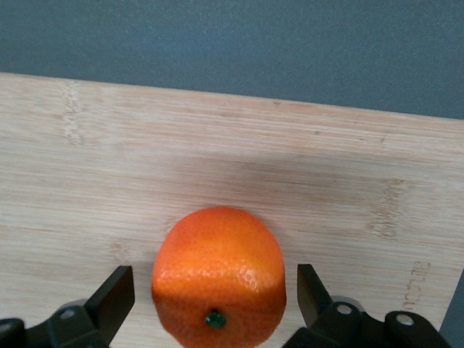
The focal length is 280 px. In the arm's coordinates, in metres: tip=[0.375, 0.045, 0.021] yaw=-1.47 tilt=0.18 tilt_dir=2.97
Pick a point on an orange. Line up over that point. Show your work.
Orange: at (218, 282)
Going straight down, the gripper lands at: (216, 283)
Offset right in the picture ≈ 0.006 m
Offset up in the picture ≈ 0.029 m
Picture right, in the arm's axes = (cos(yaw), sin(yaw)) = (cos(-1.47), sin(-1.47)) = (0.101, -0.995)
Picture up, in the arm's axes = (-sin(yaw), cos(yaw)) = (0.995, 0.101)
Move = offset right * picture right + offset up * picture up = 0.006 * (0.101, -0.995) + 0.029 * (0.995, 0.101) = (0.029, -0.003) m
Target = tip + move = (0.375, 0.045) + (0.029, -0.003) = (0.404, 0.042) m
Distance to move = sqrt(0.029^2 + (-0.003)^2) = 0.029 m
Lined up before the move (within 0.02 m)? 0.029 >= 0.02, so no
